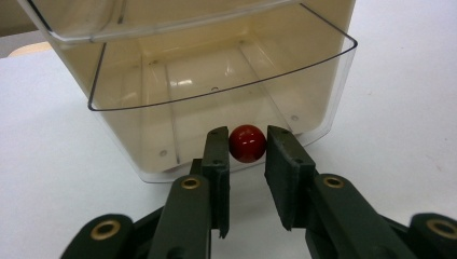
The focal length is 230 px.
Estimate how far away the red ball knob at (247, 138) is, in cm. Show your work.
Physical size ≈ 1.5 cm
Endpoints: (247, 125), (247, 162)
Apparent size = 162 − 125 = 37 px
Depth = focal length × physical size ÷ apparent size = 230 × 1.5 ÷ 37 = 9.3 cm
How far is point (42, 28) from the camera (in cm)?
7.9
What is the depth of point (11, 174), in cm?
18.0
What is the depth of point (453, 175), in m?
0.143
